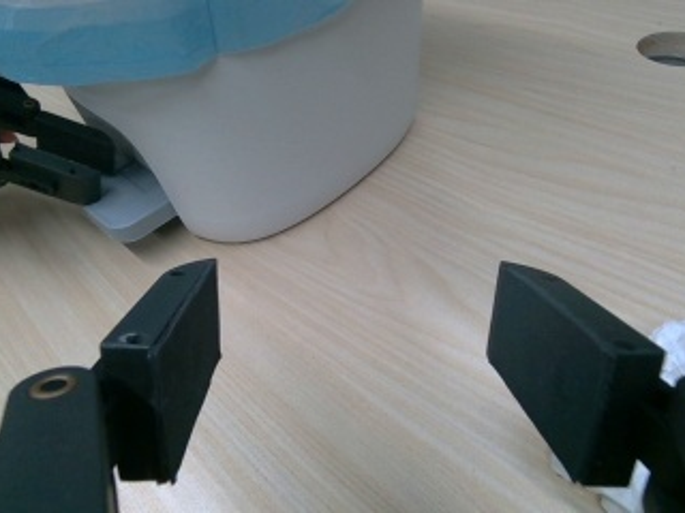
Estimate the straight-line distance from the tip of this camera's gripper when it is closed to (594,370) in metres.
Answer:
0.055

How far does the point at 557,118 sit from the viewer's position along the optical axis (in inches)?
11.60

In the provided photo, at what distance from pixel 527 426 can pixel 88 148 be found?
0.242 metres

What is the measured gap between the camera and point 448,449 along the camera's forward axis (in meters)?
0.171

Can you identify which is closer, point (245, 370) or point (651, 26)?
point (245, 370)

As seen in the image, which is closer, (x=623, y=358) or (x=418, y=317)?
(x=623, y=358)

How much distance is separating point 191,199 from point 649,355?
19.7cm

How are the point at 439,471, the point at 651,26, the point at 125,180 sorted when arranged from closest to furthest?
1. the point at 439,471
2. the point at 125,180
3. the point at 651,26

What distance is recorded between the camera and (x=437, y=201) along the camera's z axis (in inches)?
10.07

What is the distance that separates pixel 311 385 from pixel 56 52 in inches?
5.94

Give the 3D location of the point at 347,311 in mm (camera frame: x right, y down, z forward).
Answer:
(2, 25, 214)

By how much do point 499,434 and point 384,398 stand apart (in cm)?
4.4

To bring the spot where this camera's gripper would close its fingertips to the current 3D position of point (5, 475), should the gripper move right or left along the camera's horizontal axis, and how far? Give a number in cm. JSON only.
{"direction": "left", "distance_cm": 3.7}

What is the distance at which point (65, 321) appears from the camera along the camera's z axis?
0.223 metres

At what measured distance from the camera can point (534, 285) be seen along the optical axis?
0.090 metres

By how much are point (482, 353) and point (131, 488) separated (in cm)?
14.7

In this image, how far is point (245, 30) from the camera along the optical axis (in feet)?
0.510

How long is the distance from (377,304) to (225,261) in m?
0.084

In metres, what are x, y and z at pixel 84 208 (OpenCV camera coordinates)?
(-0.135, -0.025, 0.233)

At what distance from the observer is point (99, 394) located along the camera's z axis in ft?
0.202

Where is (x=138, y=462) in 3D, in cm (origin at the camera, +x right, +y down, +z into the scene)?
(-3.1, 3.2, 6.9)

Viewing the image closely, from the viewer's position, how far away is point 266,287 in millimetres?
227

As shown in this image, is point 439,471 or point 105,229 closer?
point 439,471

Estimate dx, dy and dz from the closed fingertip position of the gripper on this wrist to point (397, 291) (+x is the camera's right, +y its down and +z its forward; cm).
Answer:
(2.4, 1.0, 10.7)

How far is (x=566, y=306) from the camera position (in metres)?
0.082

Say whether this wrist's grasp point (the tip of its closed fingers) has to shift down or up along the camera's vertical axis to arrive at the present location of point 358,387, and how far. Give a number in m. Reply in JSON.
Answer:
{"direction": "down", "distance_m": 0.047}

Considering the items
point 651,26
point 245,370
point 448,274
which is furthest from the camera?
point 651,26
